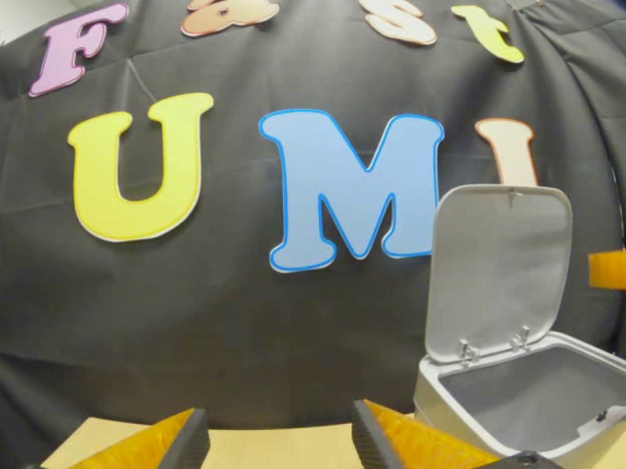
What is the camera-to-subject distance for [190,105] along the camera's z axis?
60.2 cm

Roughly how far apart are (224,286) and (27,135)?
70.2cm

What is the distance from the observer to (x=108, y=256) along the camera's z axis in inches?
21.92

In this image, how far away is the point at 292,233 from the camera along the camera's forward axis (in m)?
0.599

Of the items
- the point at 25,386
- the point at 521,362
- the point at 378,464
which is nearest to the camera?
the point at 378,464

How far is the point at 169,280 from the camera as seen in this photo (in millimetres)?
568

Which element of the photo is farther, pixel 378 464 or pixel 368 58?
pixel 368 58

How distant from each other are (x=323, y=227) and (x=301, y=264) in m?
0.088

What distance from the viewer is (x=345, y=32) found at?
665 millimetres

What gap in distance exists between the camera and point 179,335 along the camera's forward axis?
0.561m

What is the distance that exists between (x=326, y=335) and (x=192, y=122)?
561 mm

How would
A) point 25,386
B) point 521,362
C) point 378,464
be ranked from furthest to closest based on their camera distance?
point 25,386 → point 521,362 → point 378,464

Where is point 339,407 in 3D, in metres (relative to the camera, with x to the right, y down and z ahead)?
(0.067, 0.411, 0.587)

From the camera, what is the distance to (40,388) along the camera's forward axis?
0.500m

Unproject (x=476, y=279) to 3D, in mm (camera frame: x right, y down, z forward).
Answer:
(192, 54, 339)

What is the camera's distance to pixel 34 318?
0.518m

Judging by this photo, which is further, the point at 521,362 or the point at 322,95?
the point at 322,95

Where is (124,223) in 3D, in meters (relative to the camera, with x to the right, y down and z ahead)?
(-0.374, -0.032, 0.565)

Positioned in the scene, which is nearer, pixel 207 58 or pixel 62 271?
pixel 62 271

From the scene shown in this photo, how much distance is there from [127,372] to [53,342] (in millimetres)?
212

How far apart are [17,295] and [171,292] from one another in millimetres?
435

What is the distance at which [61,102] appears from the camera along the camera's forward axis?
56.9cm

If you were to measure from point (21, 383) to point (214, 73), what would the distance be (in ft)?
3.349
